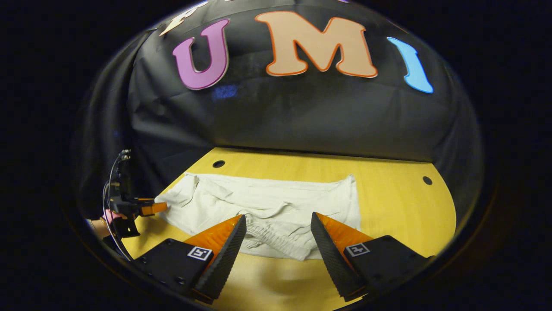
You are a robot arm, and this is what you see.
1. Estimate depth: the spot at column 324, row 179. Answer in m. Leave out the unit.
0.434
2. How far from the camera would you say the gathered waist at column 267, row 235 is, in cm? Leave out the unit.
23.1
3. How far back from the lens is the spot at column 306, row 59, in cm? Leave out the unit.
31.8
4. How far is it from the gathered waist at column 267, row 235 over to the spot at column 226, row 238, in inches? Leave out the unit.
6.6
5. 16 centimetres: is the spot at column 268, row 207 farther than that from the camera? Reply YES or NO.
YES.
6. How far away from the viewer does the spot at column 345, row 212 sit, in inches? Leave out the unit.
9.5
